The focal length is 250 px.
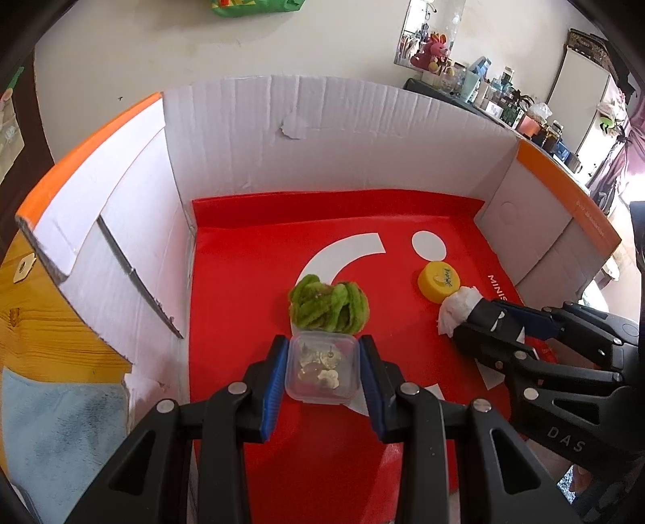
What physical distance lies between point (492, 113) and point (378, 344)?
1.264m

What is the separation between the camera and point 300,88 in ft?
0.353

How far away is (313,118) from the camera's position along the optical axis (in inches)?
4.89

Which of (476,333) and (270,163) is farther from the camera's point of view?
(270,163)

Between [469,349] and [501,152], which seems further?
[501,152]

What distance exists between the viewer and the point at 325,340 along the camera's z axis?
0.382 feet

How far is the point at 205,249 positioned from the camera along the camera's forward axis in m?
0.155

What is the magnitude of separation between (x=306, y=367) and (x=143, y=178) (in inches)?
4.55

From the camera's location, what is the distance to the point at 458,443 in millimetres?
61

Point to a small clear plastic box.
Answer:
(323, 369)

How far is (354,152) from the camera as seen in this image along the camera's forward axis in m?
0.147

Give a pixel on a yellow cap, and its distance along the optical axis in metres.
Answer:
[438,281], 0.152 metres

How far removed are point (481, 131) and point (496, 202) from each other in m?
0.080

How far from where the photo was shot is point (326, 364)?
0.359ft

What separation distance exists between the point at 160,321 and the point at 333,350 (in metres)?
0.087

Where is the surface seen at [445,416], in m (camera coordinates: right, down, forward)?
(0.040, 0.045, 0.065)

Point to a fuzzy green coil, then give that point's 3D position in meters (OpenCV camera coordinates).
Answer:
(329,307), at (0.003, 0.013, 0.116)

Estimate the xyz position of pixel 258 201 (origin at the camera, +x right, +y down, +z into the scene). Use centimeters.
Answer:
(-4.3, -5.3, 15.7)

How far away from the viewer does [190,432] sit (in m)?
0.061

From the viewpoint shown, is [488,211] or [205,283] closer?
[205,283]
